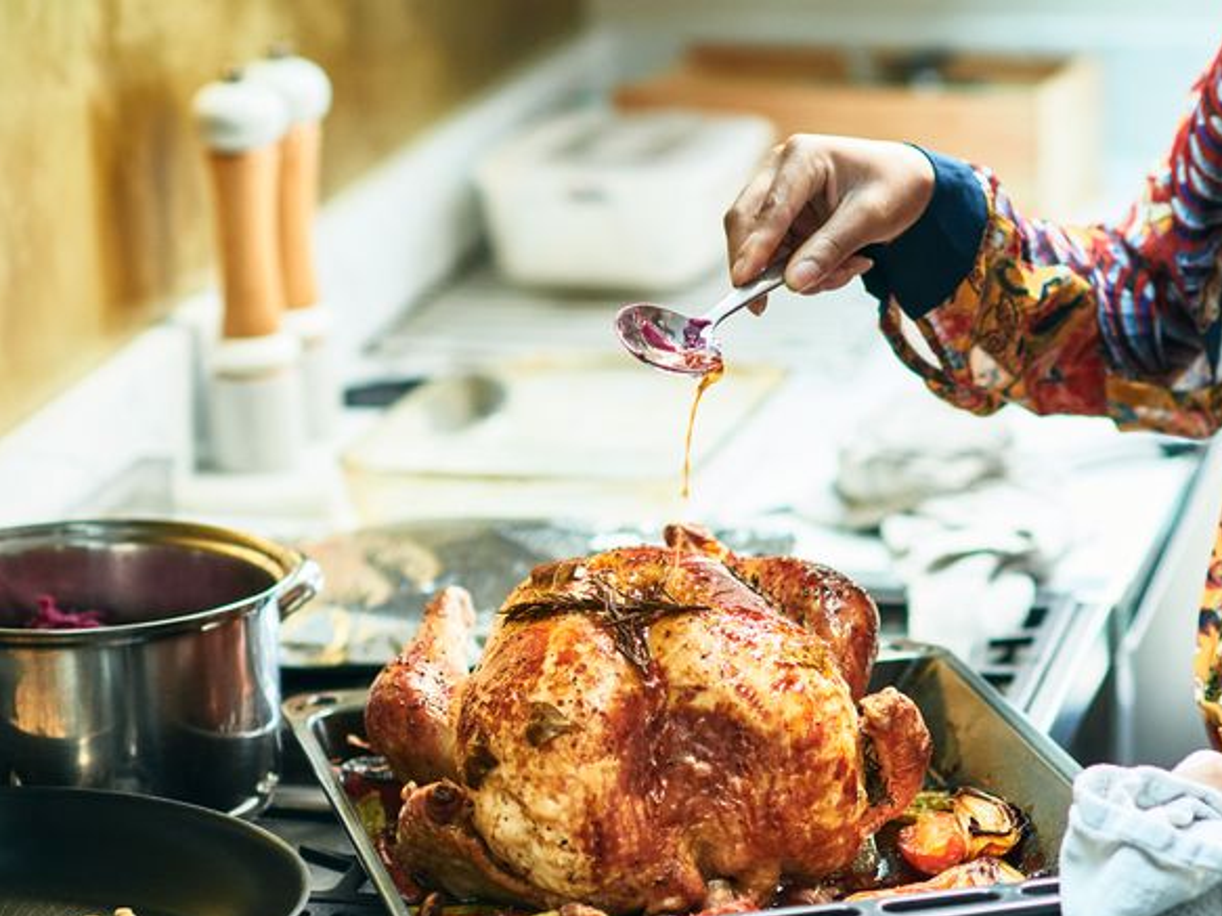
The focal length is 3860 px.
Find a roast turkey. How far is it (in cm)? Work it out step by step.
Position in the image: (646, 734)
Edge pixels: (388, 759), (917, 707)
Apparent size = sqrt((917 - 388)**2 + (759 - 707)**2) = 532 px
Real size ~ 26.0 cm
Distance from the camera = focal length * real size / apparent size = 3860 * 26.0 / 532 = 188.6 cm
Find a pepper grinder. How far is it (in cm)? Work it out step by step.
Position in the image: (246, 286)
Edge pixels: (233, 72), (256, 470)
Apparent size = sqrt((256 - 233)**2 + (470 - 72)**2) = 399 px
Real size ~ 28.1 cm
Distance from the camera = focal length * real size / apparent size = 3860 * 28.1 / 399 = 271.8 cm
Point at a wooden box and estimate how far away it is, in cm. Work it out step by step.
Position in the image: (914, 105)
Edge pixels: (627, 84), (1099, 137)
Apparent size = sqrt((1099 - 627)**2 + (137 - 84)**2) = 475 px
Real size ~ 43.4 cm
Distance from the camera = focal length * real size / apparent size = 3860 * 43.4 / 475 = 352.7 cm
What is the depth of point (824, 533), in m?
2.646
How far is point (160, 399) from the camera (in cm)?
270.9
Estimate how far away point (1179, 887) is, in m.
1.754
